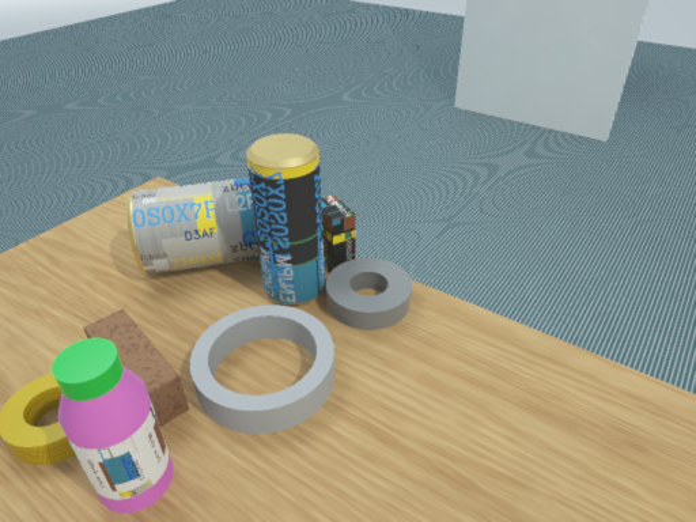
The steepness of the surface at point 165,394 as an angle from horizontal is 90°.
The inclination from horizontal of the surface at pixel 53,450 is 89°.
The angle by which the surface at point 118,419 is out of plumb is 22°.
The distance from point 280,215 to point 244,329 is 9.2 centimetres.
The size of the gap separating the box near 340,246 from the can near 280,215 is 0.9 centimetres.
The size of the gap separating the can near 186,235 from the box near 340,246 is 4.4 centimetres.
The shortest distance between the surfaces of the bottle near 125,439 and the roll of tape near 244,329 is 3.5 centimetres.
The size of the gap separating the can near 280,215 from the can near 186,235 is 0.9 centimetres.
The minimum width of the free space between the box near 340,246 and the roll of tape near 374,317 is 0.5 centimetres.
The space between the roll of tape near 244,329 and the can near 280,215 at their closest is 2.4 centimetres.
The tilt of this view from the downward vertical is 53°.
